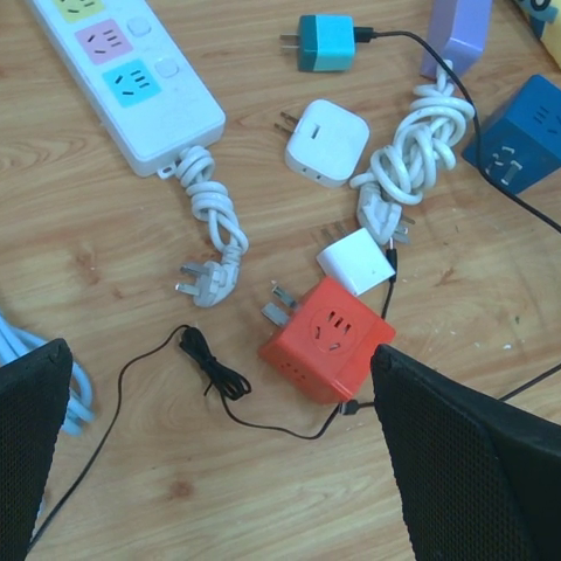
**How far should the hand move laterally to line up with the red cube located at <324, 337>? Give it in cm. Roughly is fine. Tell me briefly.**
Best guess: 6 centimetres right.

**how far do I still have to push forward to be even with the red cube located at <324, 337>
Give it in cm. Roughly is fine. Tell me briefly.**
The red cube located at <324, 337> is 10 centimetres ahead.

